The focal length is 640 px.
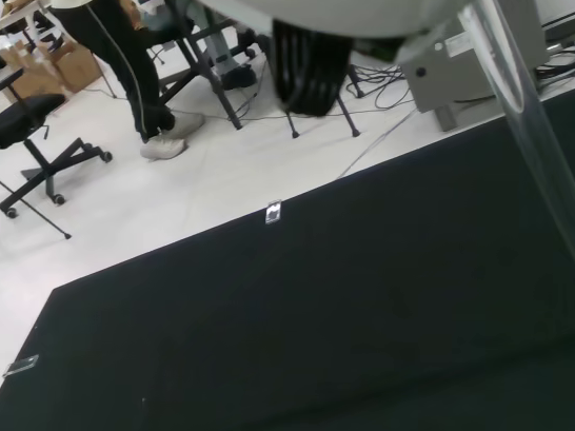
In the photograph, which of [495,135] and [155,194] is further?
[155,194]

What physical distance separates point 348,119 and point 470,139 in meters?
1.842

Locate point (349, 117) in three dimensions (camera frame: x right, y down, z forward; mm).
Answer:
(245, -391, 2558)

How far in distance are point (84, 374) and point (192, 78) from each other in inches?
129.37

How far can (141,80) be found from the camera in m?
3.158

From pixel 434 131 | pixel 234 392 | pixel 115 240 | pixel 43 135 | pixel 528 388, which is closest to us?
pixel 528 388

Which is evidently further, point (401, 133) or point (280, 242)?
point (401, 133)

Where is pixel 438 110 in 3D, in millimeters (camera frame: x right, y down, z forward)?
(533, -372, 2278)

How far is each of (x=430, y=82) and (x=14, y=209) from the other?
8.279 feet

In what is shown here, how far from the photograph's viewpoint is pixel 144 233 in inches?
104.78

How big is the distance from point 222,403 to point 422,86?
1794 millimetres

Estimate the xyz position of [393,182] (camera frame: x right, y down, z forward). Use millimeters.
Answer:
(121, -37, 734)

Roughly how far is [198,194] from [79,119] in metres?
2.276

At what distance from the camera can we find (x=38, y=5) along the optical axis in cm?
548.0

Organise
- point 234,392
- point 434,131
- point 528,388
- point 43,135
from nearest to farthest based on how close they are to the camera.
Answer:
point 528,388 → point 234,392 → point 434,131 → point 43,135

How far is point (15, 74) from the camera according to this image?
325.2 cm

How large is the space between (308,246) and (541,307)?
0.274m

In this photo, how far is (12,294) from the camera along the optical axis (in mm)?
2781

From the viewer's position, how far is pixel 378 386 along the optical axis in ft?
1.668

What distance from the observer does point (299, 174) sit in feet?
8.062

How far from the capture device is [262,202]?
7.886 ft

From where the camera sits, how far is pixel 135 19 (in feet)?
11.946

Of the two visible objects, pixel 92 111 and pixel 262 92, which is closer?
pixel 262 92
